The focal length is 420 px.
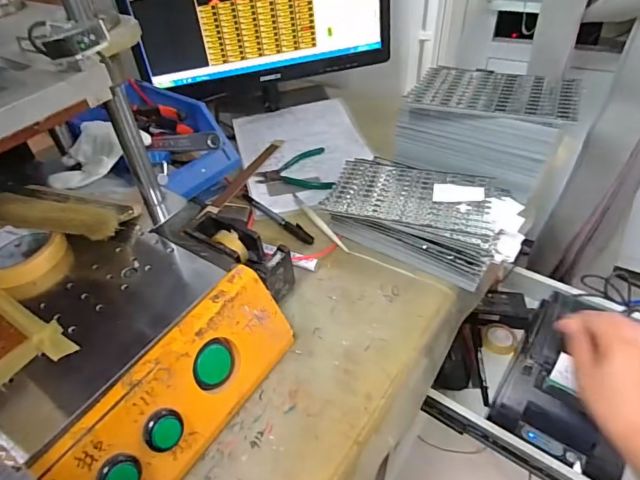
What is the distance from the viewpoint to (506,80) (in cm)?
59.1

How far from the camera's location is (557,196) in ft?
3.689

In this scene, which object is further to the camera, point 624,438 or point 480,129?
point 480,129

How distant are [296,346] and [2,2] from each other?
50.2cm

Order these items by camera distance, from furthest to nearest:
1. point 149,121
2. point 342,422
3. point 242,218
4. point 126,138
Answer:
point 149,121
point 242,218
point 126,138
point 342,422

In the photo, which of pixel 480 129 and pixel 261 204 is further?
pixel 261 204

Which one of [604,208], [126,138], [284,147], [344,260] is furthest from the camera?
[604,208]

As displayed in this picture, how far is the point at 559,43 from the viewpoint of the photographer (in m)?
0.857

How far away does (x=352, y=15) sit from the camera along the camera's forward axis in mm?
736

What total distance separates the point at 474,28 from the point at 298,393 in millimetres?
1131

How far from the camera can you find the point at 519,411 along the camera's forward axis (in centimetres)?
54.4

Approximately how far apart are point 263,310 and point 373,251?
188mm

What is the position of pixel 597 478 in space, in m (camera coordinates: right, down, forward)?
(0.309, 0.267, 0.502)

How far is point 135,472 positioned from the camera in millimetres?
307

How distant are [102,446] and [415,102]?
1.683 ft

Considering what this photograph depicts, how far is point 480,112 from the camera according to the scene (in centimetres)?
54.1

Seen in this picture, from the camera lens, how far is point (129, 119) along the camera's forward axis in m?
0.432

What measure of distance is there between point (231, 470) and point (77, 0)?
430 millimetres

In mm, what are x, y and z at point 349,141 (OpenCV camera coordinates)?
(49, -169, 730)

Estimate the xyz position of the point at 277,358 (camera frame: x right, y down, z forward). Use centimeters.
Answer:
(-4.5, 12.1, 42.8)

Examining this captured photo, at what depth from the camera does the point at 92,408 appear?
0.311 m

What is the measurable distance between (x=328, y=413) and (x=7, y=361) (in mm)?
287

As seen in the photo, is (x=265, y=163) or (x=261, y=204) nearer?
(x=261, y=204)
